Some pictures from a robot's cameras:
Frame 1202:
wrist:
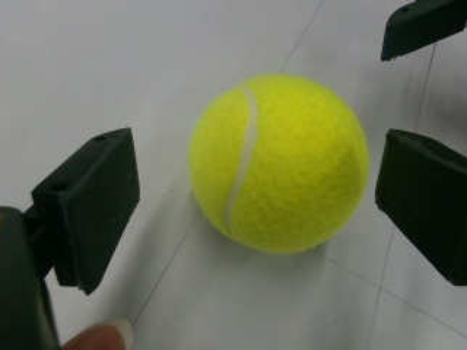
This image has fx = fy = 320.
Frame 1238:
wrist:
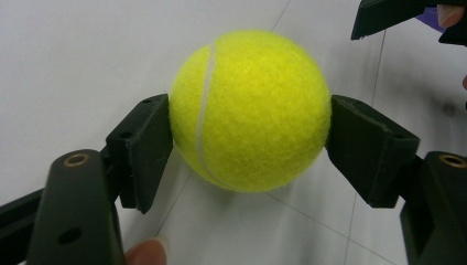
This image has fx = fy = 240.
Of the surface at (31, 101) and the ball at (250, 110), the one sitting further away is the surface at (31, 101).
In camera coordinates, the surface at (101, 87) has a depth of 4.9 in.
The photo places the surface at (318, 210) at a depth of 5.3 in.
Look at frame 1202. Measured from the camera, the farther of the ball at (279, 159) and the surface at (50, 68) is the surface at (50, 68).
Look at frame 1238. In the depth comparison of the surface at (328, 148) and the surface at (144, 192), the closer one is the surface at (144, 192).
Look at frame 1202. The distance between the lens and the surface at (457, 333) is 5.9 in.
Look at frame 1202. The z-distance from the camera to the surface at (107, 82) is 6.3 in.
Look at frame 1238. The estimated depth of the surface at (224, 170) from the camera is 3.5 in.
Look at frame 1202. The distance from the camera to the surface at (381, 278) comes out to 6.0 in.
